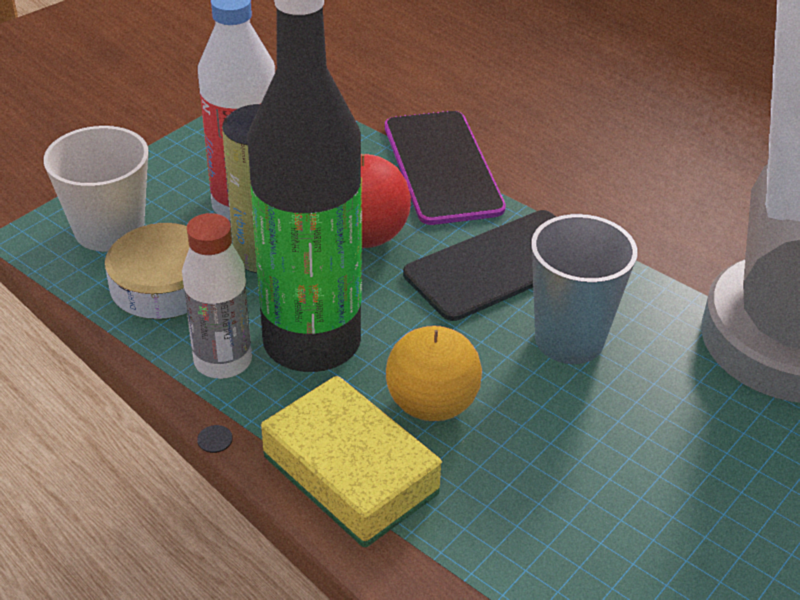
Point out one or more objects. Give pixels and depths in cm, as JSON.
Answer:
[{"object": "coin", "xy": [214, 439], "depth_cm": 85.0}, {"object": "sponge", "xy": [351, 460], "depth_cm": 79.5}]

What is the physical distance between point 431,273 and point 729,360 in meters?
0.242

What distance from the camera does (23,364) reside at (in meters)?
1.989

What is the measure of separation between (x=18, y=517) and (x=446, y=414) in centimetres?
111.3

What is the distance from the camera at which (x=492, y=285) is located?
3.177 ft

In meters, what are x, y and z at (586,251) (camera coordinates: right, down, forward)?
(0.141, -0.037, 0.915)

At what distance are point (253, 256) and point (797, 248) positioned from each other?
41.5 centimetres

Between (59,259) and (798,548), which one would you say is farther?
(59,259)

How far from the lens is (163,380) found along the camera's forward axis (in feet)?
2.935

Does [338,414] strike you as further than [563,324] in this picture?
No

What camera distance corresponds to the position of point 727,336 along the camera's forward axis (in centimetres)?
89.5

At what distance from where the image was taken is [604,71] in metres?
1.231

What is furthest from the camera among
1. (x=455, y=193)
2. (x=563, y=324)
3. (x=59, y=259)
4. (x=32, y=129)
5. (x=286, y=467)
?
(x=32, y=129)

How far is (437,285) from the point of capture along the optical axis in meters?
0.967

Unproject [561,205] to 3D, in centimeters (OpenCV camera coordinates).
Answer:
(14.2, -8.3, 106.3)

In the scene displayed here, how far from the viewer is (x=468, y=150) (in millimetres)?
1107

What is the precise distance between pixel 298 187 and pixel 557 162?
0.389 metres

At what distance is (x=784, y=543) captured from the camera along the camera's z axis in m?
0.796
